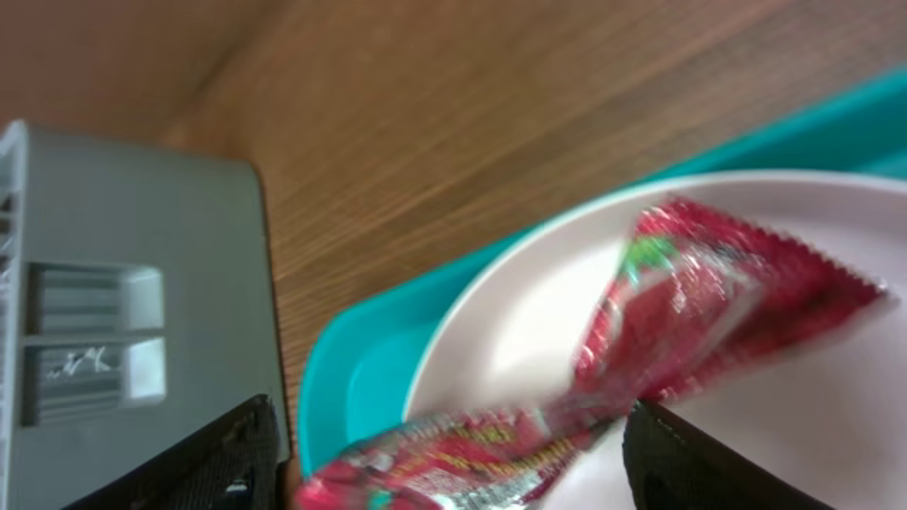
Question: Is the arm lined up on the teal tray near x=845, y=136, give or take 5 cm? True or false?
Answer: false

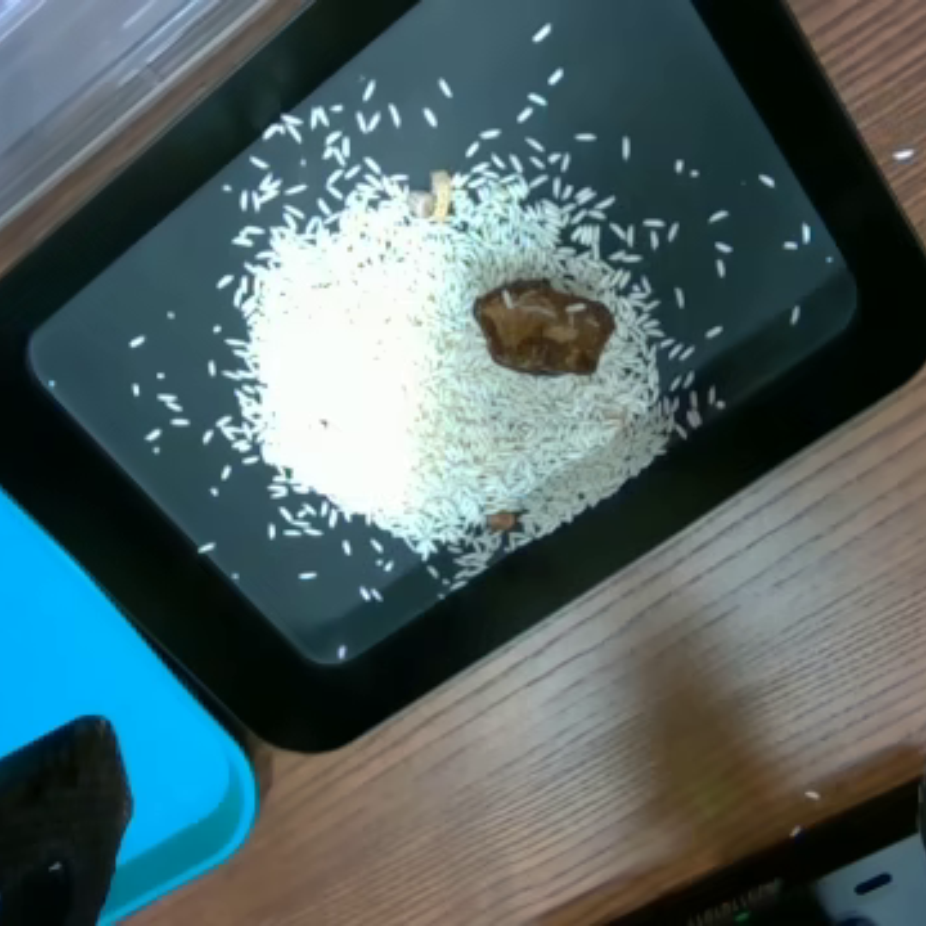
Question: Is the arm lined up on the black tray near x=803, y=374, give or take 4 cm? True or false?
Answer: false

